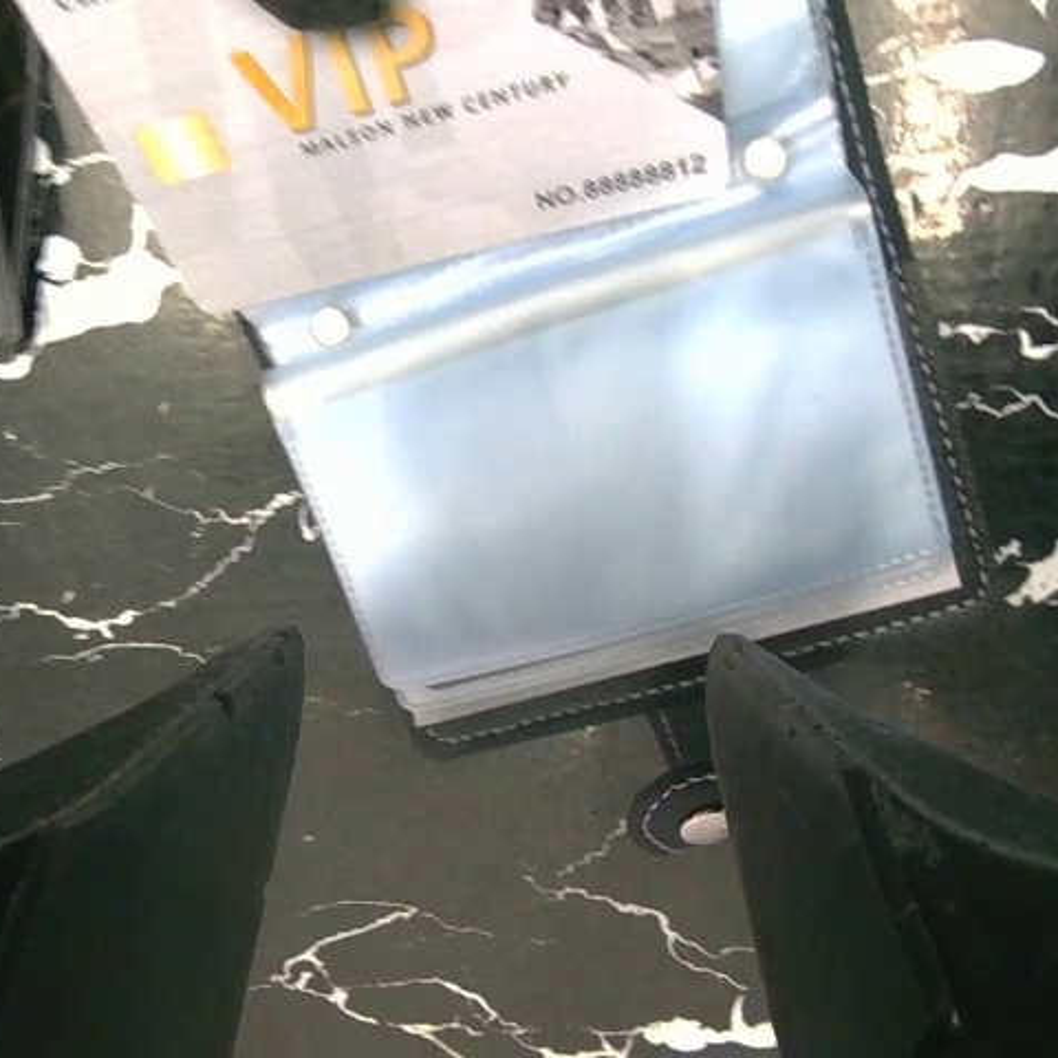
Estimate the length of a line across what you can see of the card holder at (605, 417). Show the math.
Physical span ≈ 9.8 cm
Edge pixels: (299, 471), (895, 287)
Span in the image = √((895 - 299)² + (471 - 287)²) = 624 px
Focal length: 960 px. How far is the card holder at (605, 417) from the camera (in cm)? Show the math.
Depth = focal length × physical span / span in the image = 960 × 9.8 / 624 = 15.1 cm
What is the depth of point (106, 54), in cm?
12.4
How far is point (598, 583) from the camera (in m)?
0.16
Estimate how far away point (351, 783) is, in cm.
19.1
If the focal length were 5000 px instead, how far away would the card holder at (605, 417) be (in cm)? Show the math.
Depth = focal length × physical span / span in the image = 5000 × 9.8 / 624 = 78.5 cm
